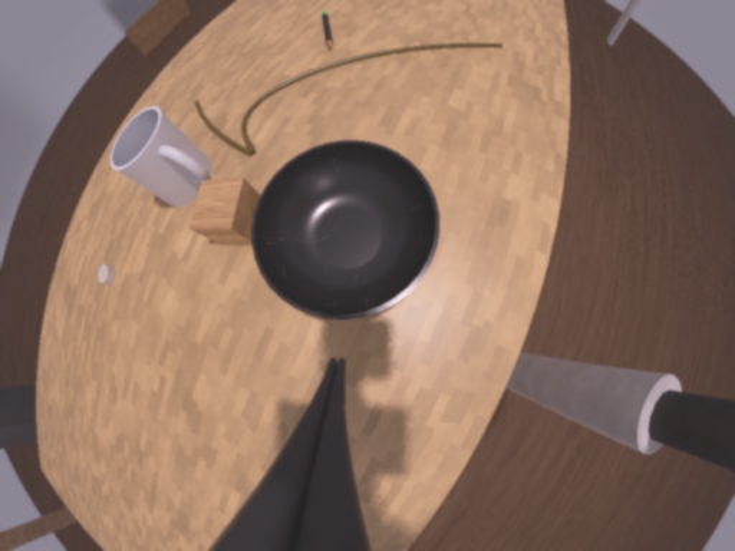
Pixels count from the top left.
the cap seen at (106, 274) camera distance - 0.235 m
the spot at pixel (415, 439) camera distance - 0.201 m
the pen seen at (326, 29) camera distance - 0.277 m
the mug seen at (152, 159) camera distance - 0.179 m
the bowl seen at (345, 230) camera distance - 0.231 m
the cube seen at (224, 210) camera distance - 0.199 m
